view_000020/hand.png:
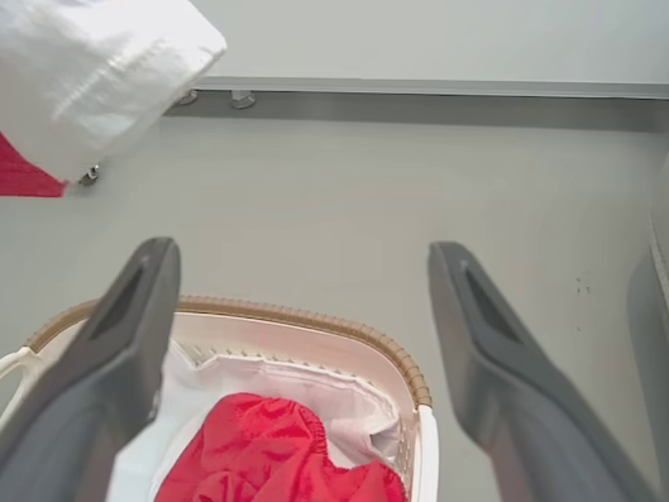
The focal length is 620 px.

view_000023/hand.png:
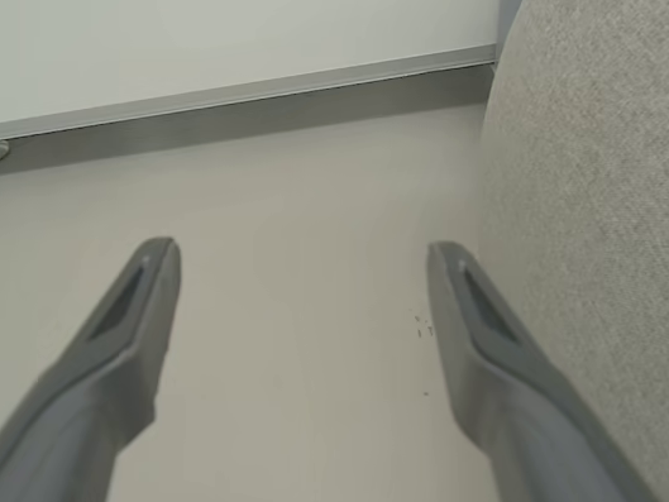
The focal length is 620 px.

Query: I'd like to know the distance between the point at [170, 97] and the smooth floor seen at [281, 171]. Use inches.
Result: 5.1 inches
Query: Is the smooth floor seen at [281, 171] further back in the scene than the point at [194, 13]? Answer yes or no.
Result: yes
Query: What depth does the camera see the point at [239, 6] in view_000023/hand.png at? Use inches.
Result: 20.3 inches
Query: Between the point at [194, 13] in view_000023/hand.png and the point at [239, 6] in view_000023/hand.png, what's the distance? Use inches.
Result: 1.6 inches
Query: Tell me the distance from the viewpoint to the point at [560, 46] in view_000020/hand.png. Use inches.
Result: 27.7 inches
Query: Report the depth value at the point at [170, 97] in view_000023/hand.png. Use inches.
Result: 22.8 inches
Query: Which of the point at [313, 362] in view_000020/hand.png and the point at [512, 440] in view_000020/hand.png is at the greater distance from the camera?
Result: the point at [313, 362] in view_000020/hand.png
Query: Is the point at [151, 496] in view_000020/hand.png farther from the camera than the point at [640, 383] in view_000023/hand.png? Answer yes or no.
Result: yes
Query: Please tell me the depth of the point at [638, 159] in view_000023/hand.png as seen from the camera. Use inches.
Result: 7.5 inches
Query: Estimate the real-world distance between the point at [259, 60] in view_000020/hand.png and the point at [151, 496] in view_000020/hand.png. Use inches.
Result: 20.7 inches
